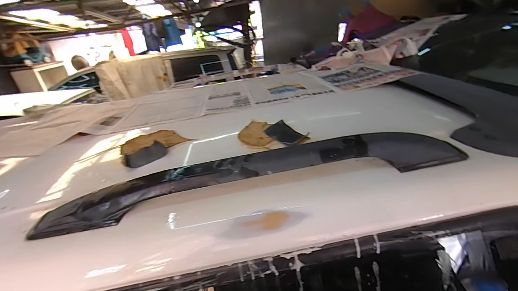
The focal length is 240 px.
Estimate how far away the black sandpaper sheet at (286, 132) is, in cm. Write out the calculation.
Edges: (264, 131), (309, 138)
True size ≈ 11.6 cm
Size in the image = √((309 − 264)² + (138 − 131)²) = 46 px
Distance from the camera = focal length × true size / size in the image = 240 × 11.6 / 46 = 60.5 cm
